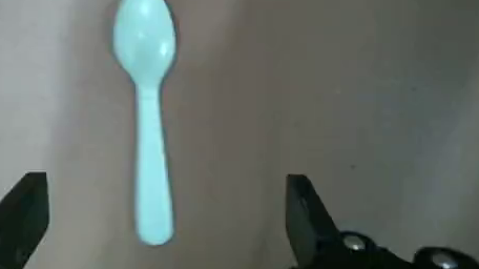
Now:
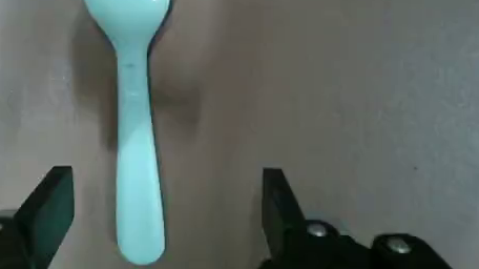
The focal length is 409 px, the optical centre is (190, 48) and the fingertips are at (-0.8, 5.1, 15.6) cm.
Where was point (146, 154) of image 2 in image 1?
[159, 163]
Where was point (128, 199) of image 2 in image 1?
[144, 195]
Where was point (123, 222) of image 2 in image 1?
[139, 212]
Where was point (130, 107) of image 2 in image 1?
[146, 128]
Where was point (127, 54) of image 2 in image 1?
[144, 89]
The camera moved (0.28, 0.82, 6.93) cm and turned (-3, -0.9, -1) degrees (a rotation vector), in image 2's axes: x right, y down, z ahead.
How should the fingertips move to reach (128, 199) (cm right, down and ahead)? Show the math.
Same point in image 1: (144, 195)
Lens distortion: small
Corrected for the turn = (144, 195) rotated by (3, 0.9, 1) degrees = (149, 170)
Disparity in y = 170 - 199 = -29 px
Pixels from centre = 170 - 48 = 122 px
Depth = (focal length * move down - pixels from centre * move ahead) / disparity = (409 * 0.82 - 122 * 6.93) / (-29) = (335.38 - 845.46) / (-29) = -510.08 / (-29) = 17.6 cm
Right of the camera = (x - centre x) * depth / focal length = (128 - 190) * 17.6 / 409 = -2.7 cm
Down from the camera = (y - centre y) * depth / focal length = (199 - 48) * 17.6 / 409 = 6.5 cm
Offset = (right, down, depth) - fingertips = (-2.7, 6.5, 17.6) - (-0.8, 5.1, 15.6) = (-1.9, 1.4, 2.0) cm
Between the fingers? no
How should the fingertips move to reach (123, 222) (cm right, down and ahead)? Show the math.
Same point in image 1: (139, 212)
Lens distortion: small
Corrected for the turn = (139, 212) rotated by (3, 0.9, 1) degrees = (144, 187)
Disparity in y = 187 - 222 = -35 px
Pixels from centre = 187 - 48 = 139 px
Depth = (focal length * move down - pixels from centre * move ahead) / disparity = (409 * 0.82 - 139 * 6.93) / (-35) = (335.38 - 963.27) / (-35) = -627.89 / (-35) = 17.9 cm
Right of the camera = (x - centre x) * depth / focal length = (123 - 190) * 17.9 / 409 = -2.9 cm
Down from the camera = (y - centre y) * depth / focal length = (222 - 48) * 17.9 / 409 = 7.6 cm
Offset = (right, down, depth) - fingertips = (-2.9, 7.6, 17.9) - (-0.8, 5.1, 15.6) = (-2.1, 2.5, 2.3) cm
Between the fingers? no
